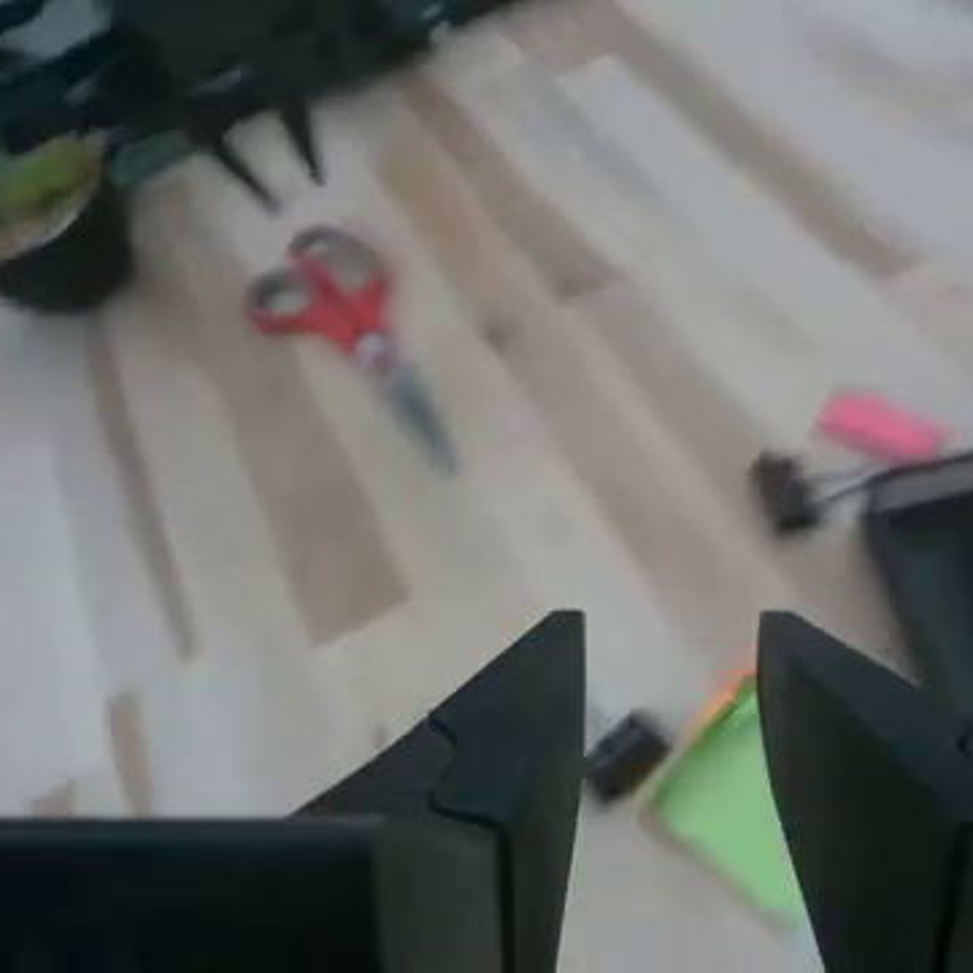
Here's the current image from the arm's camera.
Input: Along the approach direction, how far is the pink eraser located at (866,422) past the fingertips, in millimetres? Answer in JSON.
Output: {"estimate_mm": 273}
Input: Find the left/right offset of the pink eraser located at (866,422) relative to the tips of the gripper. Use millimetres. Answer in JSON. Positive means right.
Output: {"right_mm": 110}
